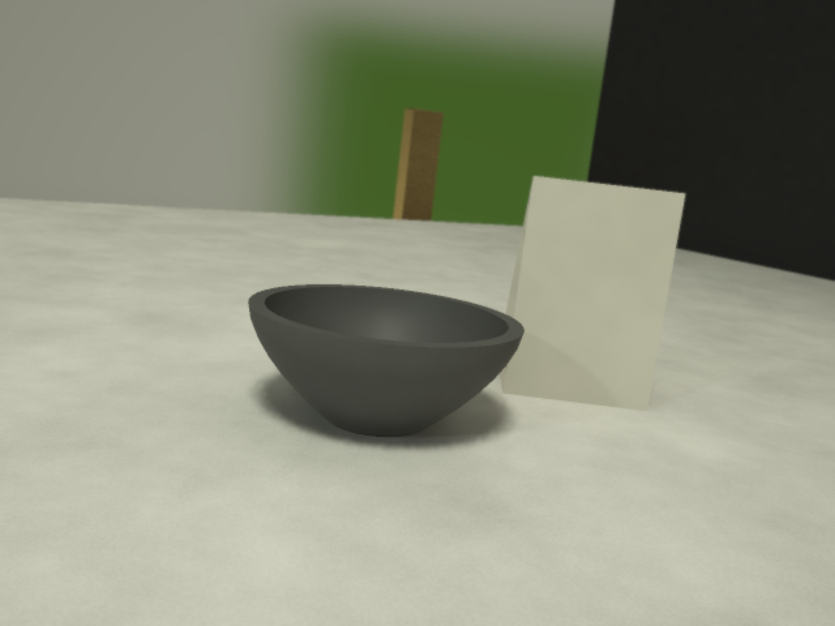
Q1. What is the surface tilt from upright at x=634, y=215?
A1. Around 0 deg

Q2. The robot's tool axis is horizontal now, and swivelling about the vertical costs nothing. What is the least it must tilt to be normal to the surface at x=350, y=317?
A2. Around 29 deg

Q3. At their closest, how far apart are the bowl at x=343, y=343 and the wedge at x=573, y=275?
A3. Around 22 mm

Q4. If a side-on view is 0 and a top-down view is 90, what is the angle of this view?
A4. Around 11 deg

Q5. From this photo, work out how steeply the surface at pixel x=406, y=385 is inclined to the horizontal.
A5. Around 58 deg

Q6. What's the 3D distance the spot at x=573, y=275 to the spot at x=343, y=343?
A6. Around 117 mm

